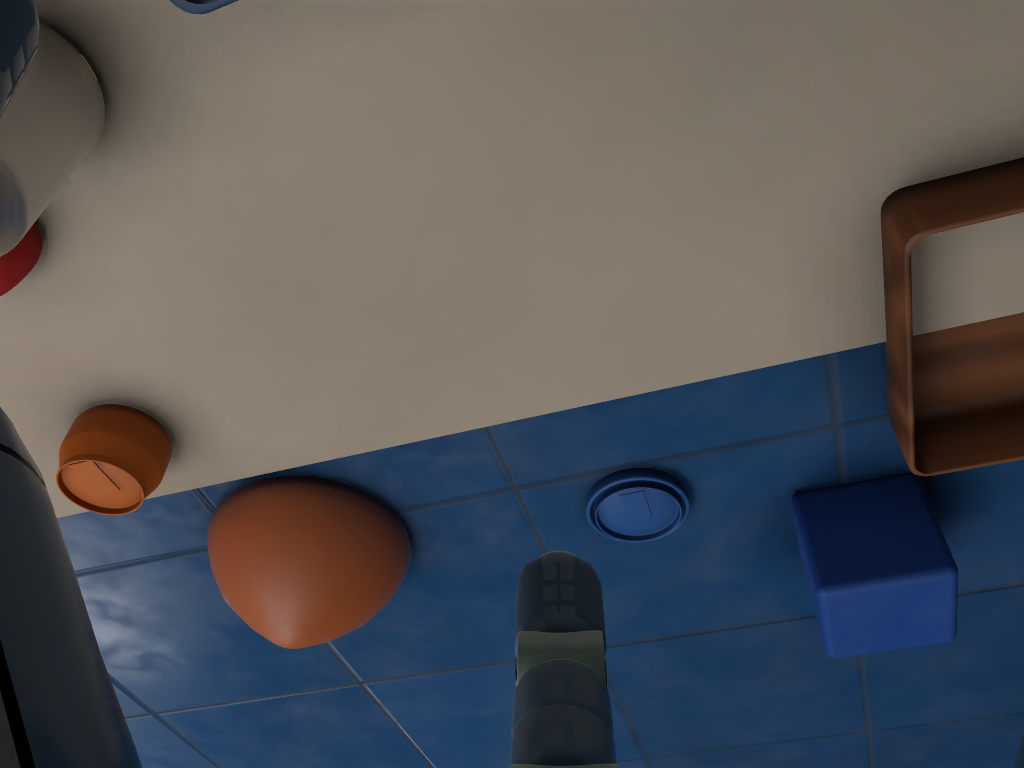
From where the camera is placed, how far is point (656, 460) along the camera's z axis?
491 millimetres

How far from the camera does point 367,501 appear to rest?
0.509m

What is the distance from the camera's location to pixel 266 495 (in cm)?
49.7

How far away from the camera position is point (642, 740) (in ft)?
2.361

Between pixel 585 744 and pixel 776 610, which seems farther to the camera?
pixel 776 610

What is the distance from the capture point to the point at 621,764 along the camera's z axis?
2.462 ft

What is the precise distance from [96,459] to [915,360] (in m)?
0.405

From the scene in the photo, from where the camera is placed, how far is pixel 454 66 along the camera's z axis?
0.333 metres

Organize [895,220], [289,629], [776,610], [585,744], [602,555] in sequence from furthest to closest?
1. [776,610]
2. [602,555]
3. [289,629]
4. [895,220]
5. [585,744]

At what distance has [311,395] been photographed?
0.451m

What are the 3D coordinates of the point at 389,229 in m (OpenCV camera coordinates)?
(-0.053, -0.067, 0.383)

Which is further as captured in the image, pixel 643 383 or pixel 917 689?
pixel 917 689

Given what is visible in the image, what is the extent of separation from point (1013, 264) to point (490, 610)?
375 mm

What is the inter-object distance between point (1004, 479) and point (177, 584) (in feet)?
1.675

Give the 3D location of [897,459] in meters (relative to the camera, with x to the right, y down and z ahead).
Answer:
(0.212, 0.042, 0.487)

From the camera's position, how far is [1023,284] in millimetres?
395

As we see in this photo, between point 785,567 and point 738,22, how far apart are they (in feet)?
1.159

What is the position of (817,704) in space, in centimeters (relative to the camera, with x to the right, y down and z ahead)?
(23.3, 24.4, 67.4)

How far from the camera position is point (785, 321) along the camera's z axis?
0.412m

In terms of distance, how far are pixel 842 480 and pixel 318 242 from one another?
0.316m

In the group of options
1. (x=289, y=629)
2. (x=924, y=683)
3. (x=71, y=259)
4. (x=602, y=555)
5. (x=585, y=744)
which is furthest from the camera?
(x=924, y=683)

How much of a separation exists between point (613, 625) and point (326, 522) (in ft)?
0.736

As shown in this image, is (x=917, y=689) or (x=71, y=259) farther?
(x=917, y=689)
